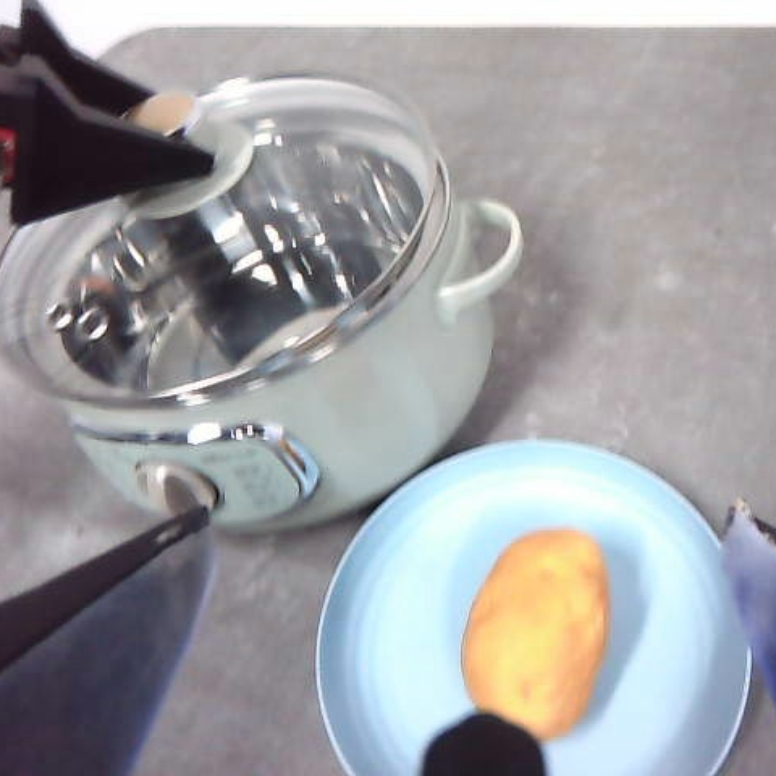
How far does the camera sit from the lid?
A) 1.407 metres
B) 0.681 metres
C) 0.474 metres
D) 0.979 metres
C
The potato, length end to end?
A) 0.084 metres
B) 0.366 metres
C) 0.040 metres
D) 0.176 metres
A
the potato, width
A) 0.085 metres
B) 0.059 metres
B
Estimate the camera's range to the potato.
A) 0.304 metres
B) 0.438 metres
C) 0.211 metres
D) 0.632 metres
A
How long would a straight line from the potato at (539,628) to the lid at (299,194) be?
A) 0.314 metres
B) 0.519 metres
A
